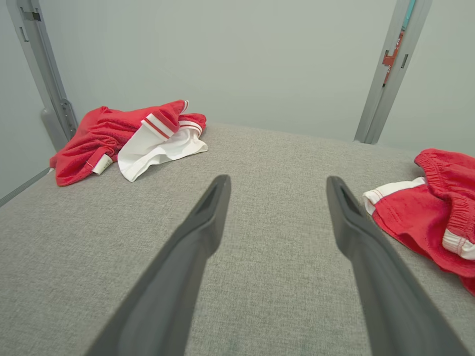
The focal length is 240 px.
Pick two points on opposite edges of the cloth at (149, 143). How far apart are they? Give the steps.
Physical span ~ 14.5 cm
Edge pixels: (118, 157), (205, 120)
Span in pixels = sqrt((205 - 118)**2 + (157 - 120)**2) = 95 px
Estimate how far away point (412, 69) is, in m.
0.628
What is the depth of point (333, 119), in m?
0.726
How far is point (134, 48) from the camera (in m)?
0.679
